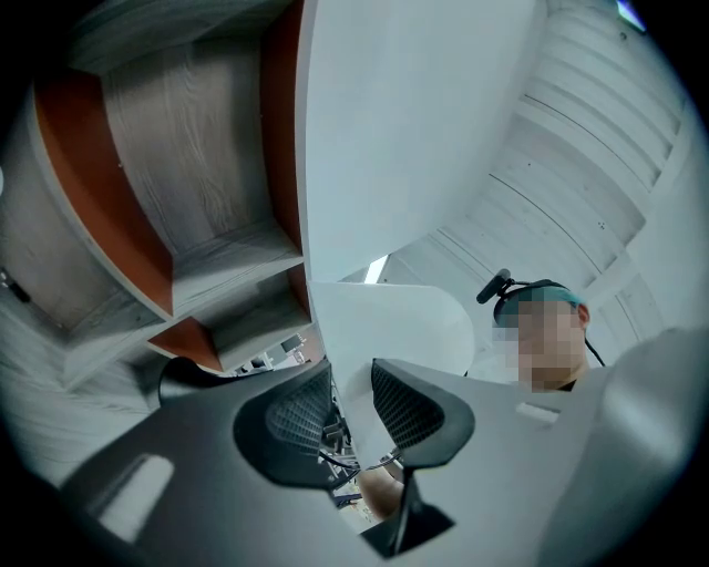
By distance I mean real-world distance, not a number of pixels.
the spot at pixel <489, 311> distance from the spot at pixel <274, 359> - 2.56 m.
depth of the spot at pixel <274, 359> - 1.92 m.
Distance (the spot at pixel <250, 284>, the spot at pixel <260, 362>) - 2.61 m.
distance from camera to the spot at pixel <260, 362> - 2.15 m.
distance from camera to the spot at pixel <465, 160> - 0.60 m.
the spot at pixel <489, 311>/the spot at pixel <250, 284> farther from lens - The spot at pixel <489, 311>.
